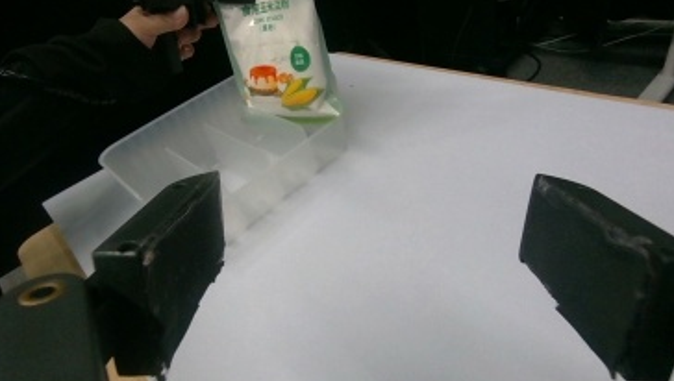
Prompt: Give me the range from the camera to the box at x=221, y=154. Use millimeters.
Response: ~485 mm

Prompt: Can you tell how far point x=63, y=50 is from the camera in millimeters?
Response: ~394 mm

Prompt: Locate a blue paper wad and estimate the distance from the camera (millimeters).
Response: I don't see any blue paper wad in this image.

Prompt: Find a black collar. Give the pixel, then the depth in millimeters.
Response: I don't see any black collar in this image.

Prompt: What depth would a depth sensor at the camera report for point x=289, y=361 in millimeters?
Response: ~290 mm

